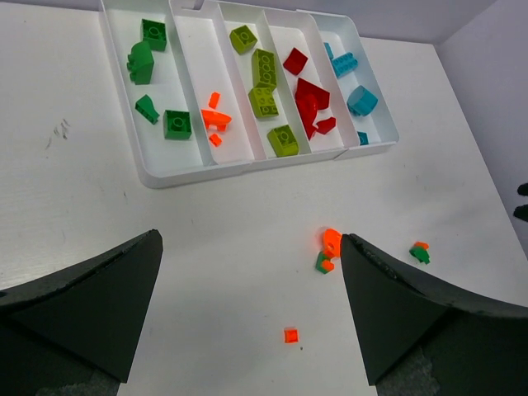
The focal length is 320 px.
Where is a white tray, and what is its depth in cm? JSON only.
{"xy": [199, 65], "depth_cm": 48.0}
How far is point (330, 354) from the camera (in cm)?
44.5
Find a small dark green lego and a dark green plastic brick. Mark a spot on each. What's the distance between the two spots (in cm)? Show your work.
Small dark green lego: pixel (153, 30), depth ≈ 44.4 cm
Dark green plastic brick: pixel (140, 65), depth ≈ 39.9 cm
Difference in the image plane ≈ 6.7 cm
Depth difference = 44.4 − 39.9 = 4.5 cm
Straight-line distance = √(difference in the image plane² + depth difference²) = √(6.7² + 4.5²) = 8.1 cm
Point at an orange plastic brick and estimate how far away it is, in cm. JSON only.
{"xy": [215, 96], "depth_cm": 47.0}
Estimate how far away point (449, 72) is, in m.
0.83
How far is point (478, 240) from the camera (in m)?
0.67
